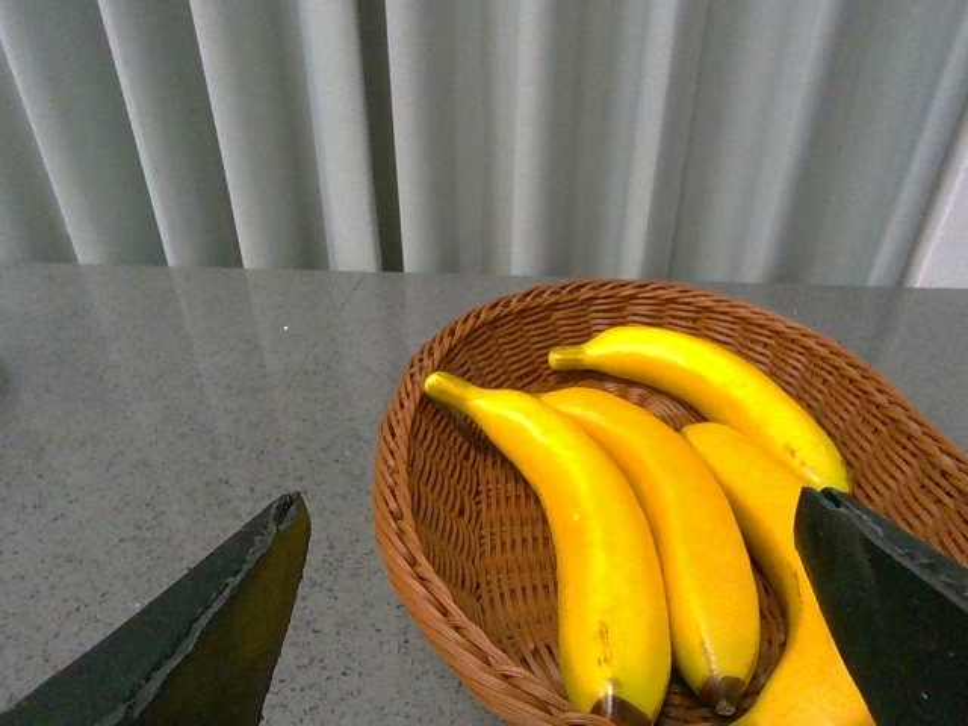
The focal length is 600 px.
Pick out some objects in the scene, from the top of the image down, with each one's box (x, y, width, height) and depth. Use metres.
white curtain: [0, 0, 968, 287]; 0.571 m
brown wicker basket: [374, 280, 594, 446]; 0.284 m
yellow banana: [549, 327, 301, 165]; 0.355 m
yellow banana: [424, 372, 248, 354]; 0.202 m
yellow banana: [538, 387, 223, 328]; 0.224 m

